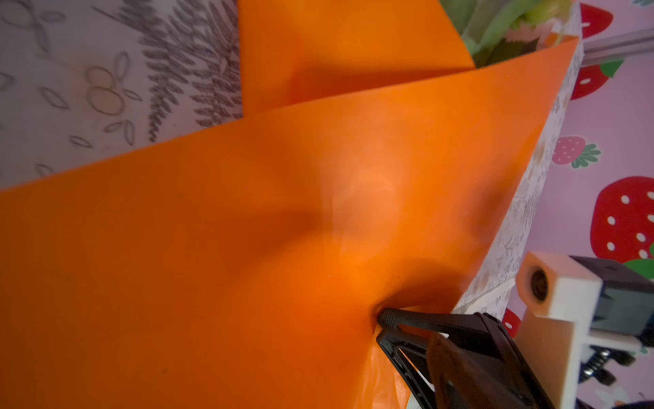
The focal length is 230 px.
Need depth of pixel (360, 247) from the camera. Answer: Pixel (360, 247) sits about 0.134m away.
is pixel (349, 275) further away than 0.07m from cam
(Y/N) Answer: Y
Can you tell me which is farther away, pixel (357, 256) or pixel (545, 247)? Answer: Pixel (545, 247).
Of pixel (357, 258) and pixel (131, 121), which one is farther from the camera? Answer: The farther one is pixel (357, 258).
How far away does pixel (535, 294) sit from the point where this was shot? Answer: Roughly 0.140m.
Measure pixel (535, 294) to pixel (360, 247), straight line. Answer: Somewhere around 0.112m.
